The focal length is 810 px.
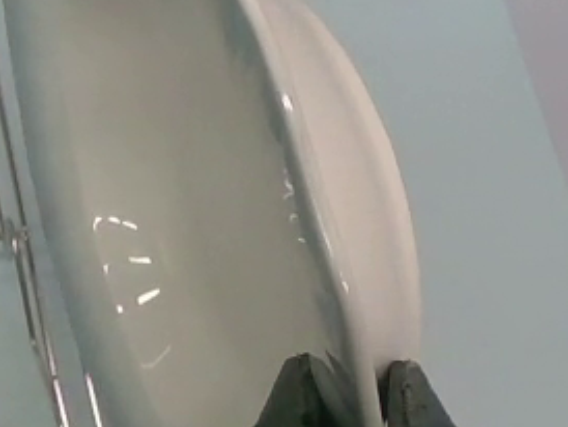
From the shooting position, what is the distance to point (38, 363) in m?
0.35

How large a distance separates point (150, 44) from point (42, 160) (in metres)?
0.06

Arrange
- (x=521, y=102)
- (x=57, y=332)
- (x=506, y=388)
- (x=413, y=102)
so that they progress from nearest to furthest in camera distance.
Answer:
(x=57, y=332) → (x=506, y=388) → (x=413, y=102) → (x=521, y=102)

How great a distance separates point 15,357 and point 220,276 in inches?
6.21

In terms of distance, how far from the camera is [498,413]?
47.2cm

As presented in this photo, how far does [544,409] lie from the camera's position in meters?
0.49

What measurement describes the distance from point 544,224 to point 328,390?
0.47m

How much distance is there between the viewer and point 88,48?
227 mm

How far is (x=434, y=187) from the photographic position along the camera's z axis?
51.1cm

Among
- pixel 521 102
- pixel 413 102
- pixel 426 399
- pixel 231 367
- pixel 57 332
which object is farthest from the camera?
pixel 521 102

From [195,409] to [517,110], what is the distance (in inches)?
16.61

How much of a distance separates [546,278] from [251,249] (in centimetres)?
37.9

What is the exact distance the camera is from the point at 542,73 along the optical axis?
0.60 m

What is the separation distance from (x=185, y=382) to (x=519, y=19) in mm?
472

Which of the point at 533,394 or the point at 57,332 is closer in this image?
the point at 57,332

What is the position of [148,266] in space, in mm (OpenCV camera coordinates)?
(-39, 16, 243)

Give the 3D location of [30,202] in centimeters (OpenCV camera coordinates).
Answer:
(-11.1, -0.4, 37.2)

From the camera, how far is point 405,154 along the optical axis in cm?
50.7

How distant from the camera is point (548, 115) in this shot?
0.60 meters

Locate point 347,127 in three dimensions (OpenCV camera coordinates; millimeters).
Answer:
(12, -16, 152)

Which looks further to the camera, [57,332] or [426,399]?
[57,332]

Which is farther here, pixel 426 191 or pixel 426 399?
pixel 426 191

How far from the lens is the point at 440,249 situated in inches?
19.44
